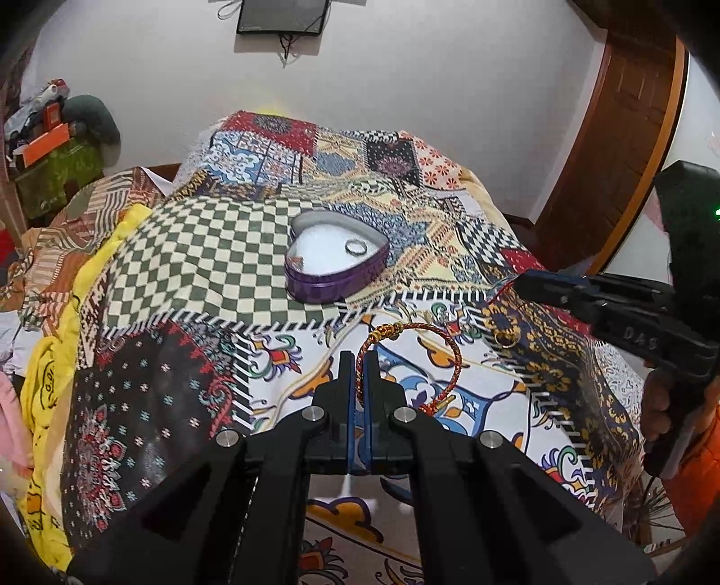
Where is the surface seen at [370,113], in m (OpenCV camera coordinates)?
(0.049, -0.937, 1.259)

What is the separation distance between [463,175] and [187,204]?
702 millimetres

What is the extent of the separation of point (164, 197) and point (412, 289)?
0.876 m

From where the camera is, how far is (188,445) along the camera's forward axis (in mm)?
123

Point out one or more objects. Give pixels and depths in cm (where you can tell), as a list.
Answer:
- purple heart-shaped box [335, 263]: 24.9 cm
- patchwork quilt [189, 252]: 23.3 cm
- gold ring [506, 340]
- silver ring [357, 247]

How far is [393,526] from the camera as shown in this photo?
9.6 cm

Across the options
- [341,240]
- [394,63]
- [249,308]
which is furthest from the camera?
[394,63]

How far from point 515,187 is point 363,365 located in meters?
2.204

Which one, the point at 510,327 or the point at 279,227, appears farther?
the point at 279,227

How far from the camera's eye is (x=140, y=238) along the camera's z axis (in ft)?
0.750

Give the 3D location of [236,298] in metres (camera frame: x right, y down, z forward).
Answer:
(-0.110, 0.008, 0.227)

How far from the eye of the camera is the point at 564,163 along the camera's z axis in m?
1.527

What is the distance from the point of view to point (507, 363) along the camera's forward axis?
187 millimetres

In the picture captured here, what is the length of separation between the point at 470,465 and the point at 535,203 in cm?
247.0

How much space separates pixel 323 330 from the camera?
216 mm

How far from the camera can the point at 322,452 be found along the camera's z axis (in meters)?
0.068

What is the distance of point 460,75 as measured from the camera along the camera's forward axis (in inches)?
44.36

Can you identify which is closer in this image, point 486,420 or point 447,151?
point 486,420
